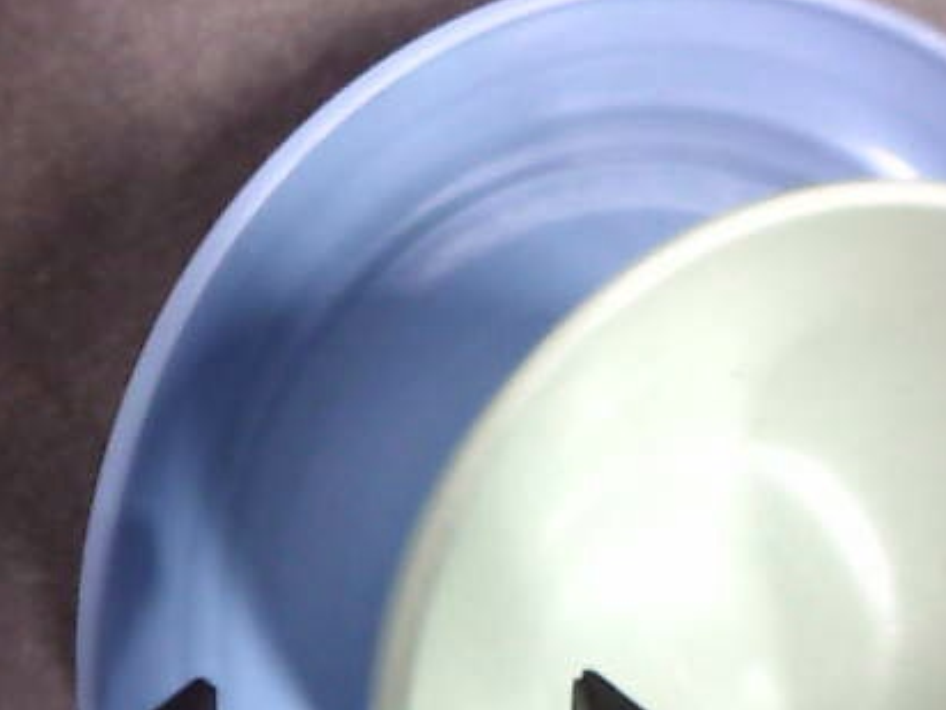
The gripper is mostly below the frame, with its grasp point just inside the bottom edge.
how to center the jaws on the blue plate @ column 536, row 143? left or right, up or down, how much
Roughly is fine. 0.02 m right; 0.06 m up
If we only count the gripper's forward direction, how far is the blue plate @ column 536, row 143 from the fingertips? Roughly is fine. approx. 0.07 m
